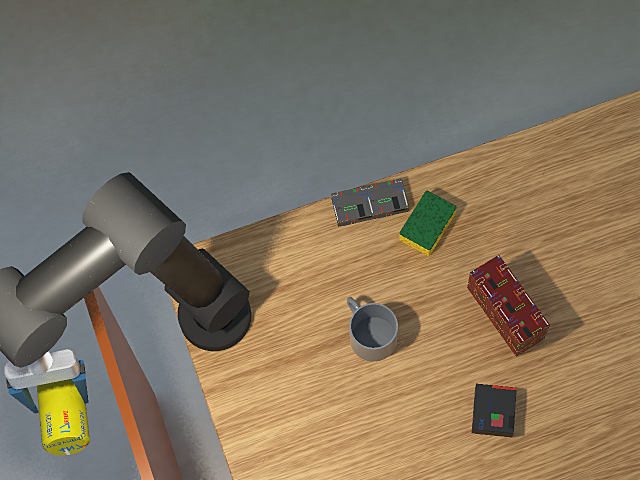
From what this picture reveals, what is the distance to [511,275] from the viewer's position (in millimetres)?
2652

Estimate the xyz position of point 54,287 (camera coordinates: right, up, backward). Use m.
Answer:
(-0.384, -0.069, -2.122)

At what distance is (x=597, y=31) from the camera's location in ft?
12.825

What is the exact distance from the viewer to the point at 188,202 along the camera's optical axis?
376.9 centimetres

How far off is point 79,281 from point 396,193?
840 mm

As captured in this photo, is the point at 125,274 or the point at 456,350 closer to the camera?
the point at 456,350

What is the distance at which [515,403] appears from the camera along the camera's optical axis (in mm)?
2625

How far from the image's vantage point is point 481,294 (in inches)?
105.10

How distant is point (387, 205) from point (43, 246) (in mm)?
1273

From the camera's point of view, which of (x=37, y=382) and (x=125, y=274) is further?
(x=125, y=274)

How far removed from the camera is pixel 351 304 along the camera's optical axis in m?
2.698

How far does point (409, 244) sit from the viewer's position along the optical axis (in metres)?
2.764

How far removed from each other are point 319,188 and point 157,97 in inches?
19.88

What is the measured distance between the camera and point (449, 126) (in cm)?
382.3

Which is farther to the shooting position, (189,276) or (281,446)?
(281,446)

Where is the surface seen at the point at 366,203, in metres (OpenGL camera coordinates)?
(0.088, 0.069, -2.781)

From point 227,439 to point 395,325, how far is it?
0.367 m
